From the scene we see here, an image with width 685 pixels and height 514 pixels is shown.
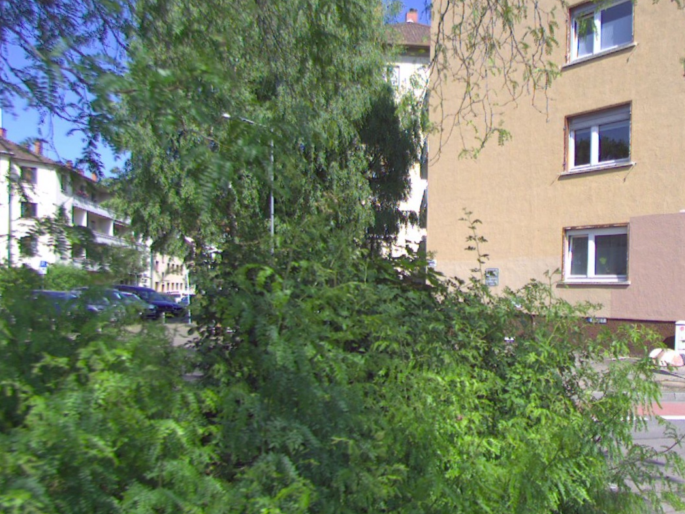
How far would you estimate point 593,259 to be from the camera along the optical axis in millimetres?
15898

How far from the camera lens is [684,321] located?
1340 centimetres

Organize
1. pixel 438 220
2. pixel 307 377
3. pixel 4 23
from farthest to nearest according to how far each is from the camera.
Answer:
pixel 438 220
pixel 307 377
pixel 4 23

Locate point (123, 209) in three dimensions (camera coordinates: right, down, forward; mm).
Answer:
(-8807, -1804, 27729)

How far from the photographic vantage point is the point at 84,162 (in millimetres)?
7035

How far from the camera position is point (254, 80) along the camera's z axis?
170 centimetres

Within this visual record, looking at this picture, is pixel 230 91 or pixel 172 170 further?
pixel 172 170

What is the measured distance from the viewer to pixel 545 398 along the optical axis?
10143 millimetres

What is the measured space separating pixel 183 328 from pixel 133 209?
26451 mm

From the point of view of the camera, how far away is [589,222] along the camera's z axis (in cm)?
1591

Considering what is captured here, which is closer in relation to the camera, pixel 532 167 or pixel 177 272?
pixel 177 272

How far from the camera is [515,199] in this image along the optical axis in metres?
17.9

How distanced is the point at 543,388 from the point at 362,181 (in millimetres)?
17828

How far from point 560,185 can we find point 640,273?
326cm

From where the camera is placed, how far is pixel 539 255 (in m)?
17.1

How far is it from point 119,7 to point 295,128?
0.87m

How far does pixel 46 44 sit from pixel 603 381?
11.1 meters

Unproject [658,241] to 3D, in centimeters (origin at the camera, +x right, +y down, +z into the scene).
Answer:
(730, -35, 1434)

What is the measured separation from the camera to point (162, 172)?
26.2 meters

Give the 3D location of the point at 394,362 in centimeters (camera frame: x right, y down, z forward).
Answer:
(27, 53, 333)

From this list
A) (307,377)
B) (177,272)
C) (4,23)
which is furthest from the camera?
(307,377)

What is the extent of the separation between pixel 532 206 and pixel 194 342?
14.8 m

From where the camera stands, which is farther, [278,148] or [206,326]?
[206,326]
